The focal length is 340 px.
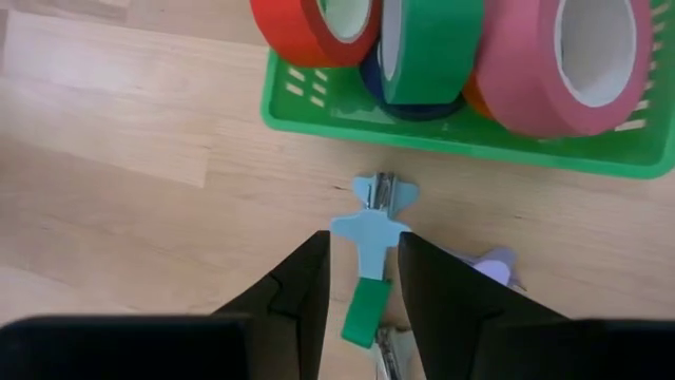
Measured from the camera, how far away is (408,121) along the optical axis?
18.3 cm

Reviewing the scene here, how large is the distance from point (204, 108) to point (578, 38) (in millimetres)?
197

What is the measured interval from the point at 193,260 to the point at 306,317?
0.594 ft

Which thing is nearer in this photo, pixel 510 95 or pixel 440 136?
pixel 510 95

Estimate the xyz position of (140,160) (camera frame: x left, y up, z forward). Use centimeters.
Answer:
(13.2, 2.0, 23.0)

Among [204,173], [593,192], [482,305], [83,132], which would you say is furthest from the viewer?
[83,132]

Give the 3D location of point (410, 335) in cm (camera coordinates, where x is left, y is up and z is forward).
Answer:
(-4.2, -8.2, 19.3)

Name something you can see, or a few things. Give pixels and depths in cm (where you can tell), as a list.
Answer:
- pale staple remover [375,220]: 15.0 cm
- green basket [443,137]

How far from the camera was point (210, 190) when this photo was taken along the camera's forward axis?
8.63 inches

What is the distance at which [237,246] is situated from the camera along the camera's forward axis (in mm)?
216

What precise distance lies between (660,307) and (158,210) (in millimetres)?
287

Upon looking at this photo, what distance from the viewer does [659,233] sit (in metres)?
0.16

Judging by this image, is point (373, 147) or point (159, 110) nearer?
point (373, 147)

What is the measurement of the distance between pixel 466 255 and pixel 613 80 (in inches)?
4.01

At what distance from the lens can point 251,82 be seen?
0.21 meters

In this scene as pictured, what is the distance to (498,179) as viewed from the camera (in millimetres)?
180

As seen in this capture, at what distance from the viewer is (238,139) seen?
0.700 feet

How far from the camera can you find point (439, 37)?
0.11 m
